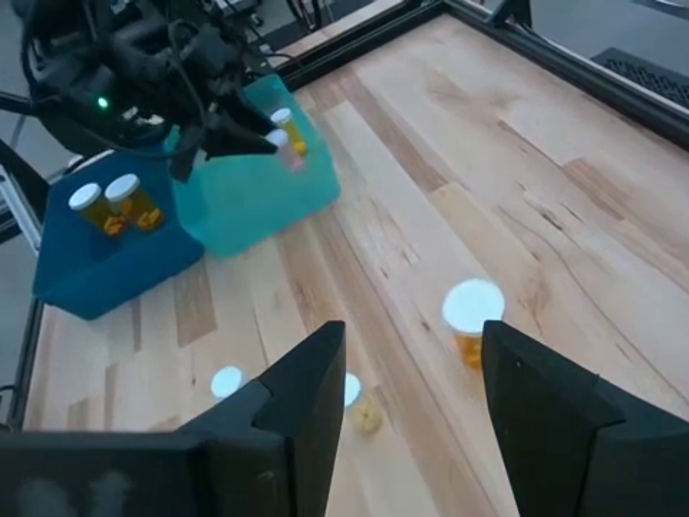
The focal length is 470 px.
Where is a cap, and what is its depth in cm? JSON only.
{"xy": [472, 303], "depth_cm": 33.9}
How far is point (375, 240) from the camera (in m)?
0.502
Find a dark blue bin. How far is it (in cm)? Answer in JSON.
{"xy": [99, 270], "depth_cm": 51.5}
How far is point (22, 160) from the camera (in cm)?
69.8
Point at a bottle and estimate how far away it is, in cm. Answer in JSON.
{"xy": [282, 117], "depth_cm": 60.6}
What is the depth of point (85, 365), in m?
0.515
